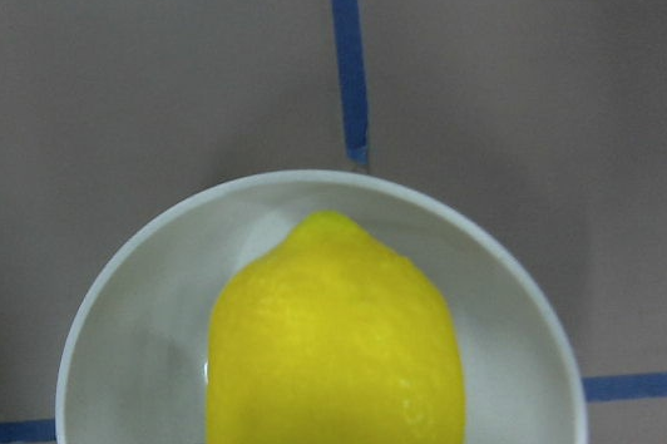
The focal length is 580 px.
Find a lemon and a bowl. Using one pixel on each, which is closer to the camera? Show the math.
Lemon: at (334, 440), depth: about 12.1 cm
Bowl: at (131, 383), depth: about 20.1 cm
Compare the depths: 12.1 < 20.1
Closer: lemon
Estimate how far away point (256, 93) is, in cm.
22.6
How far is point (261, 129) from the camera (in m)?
0.228
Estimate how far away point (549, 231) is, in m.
0.219
